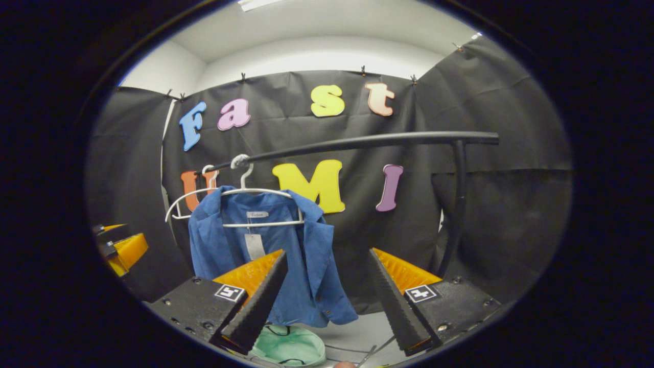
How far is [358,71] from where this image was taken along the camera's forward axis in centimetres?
83.4

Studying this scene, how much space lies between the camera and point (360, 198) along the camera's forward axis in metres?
0.841

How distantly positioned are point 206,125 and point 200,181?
38.1 centimetres

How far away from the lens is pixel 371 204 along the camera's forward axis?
2.826 ft

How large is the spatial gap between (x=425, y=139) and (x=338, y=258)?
0.901 m

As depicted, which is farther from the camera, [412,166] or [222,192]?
[412,166]

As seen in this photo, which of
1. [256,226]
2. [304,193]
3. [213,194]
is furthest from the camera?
[304,193]

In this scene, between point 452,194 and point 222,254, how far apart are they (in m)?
1.028

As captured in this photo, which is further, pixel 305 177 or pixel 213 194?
pixel 305 177

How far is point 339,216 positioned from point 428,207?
0.557 m

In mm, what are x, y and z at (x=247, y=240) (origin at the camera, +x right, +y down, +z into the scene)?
(-204, 151, 358)

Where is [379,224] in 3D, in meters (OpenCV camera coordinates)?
(0.299, 0.242, 0.896)

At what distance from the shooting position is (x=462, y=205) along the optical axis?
15.6 cm

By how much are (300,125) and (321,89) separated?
0.983ft

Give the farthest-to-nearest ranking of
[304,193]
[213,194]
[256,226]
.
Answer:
[304,193]
[256,226]
[213,194]

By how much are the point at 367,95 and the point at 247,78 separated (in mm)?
786

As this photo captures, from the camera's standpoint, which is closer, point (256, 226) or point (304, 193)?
point (256, 226)

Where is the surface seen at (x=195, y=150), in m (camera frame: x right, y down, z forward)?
(-0.789, -0.255, 0.705)

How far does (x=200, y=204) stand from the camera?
0.310m

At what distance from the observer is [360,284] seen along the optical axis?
93.4 cm

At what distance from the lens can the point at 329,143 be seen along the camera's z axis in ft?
0.770

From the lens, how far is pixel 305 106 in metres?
0.790

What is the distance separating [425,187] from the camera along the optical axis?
2.816ft
